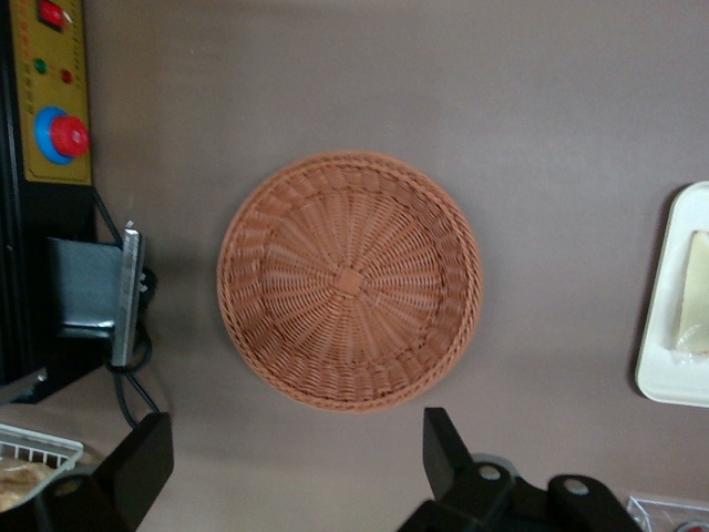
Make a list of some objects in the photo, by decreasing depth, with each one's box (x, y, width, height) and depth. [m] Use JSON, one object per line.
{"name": "white plastic basket", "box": [0, 423, 83, 81], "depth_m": 0.561}
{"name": "white tray", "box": [636, 182, 73, 226], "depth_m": 0.527}
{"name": "round brown wicker basket", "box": [217, 152, 265, 260], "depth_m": 0.519}
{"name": "black yellow control box", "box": [0, 0, 95, 386], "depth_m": 0.443}

